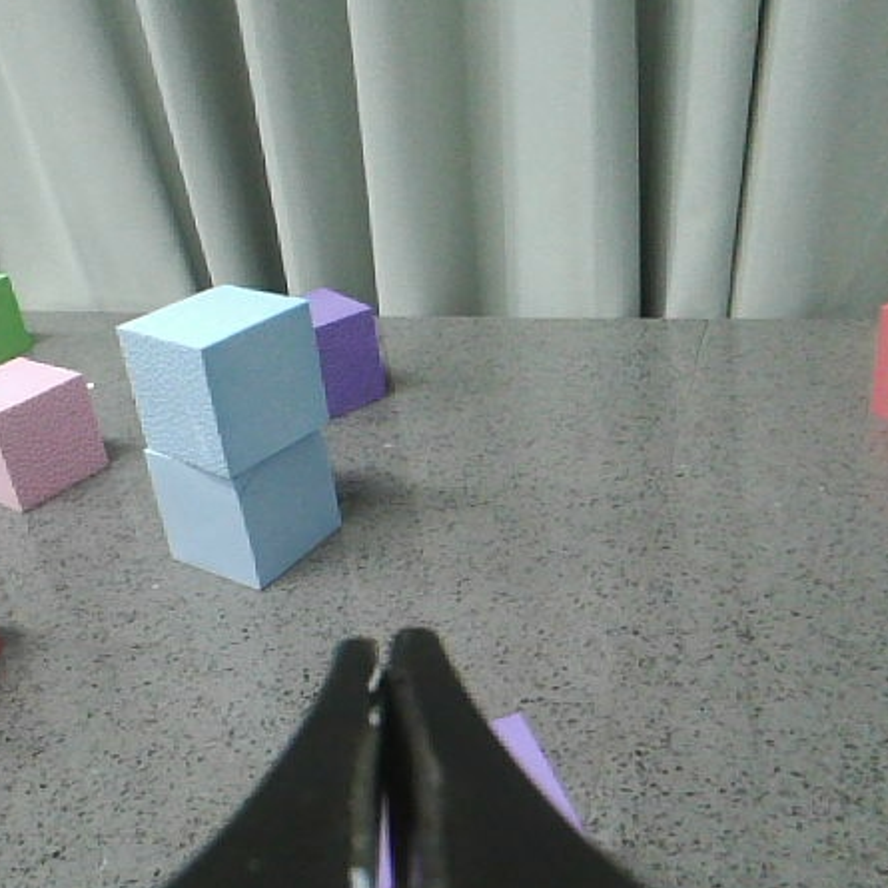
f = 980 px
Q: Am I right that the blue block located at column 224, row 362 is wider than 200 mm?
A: No.
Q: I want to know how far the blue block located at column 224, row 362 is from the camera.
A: From the viewpoint of this photo, the blue block located at column 224, row 362 is 397 mm away.
